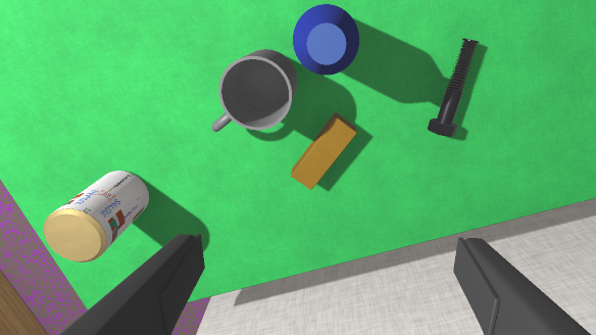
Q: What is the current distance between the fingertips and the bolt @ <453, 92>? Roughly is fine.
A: 39 centimetres
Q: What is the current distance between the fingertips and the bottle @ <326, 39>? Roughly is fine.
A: 22 centimetres
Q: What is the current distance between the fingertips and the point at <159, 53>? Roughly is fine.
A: 43 centimetres
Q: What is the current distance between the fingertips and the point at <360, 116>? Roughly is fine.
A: 39 centimetres
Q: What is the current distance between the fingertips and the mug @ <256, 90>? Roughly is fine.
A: 39 centimetres
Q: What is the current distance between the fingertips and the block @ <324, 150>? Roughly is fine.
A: 36 centimetres
